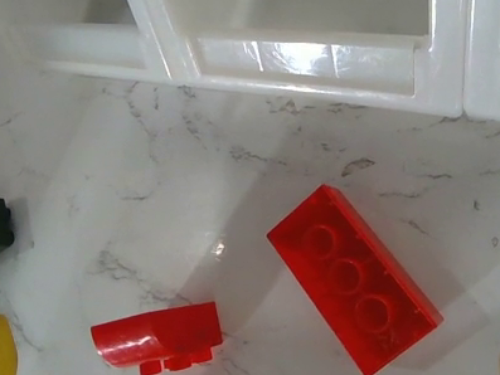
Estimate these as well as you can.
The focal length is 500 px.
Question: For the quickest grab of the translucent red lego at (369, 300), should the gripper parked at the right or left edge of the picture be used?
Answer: right

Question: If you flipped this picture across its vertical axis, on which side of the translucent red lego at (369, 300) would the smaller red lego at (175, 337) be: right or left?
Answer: right

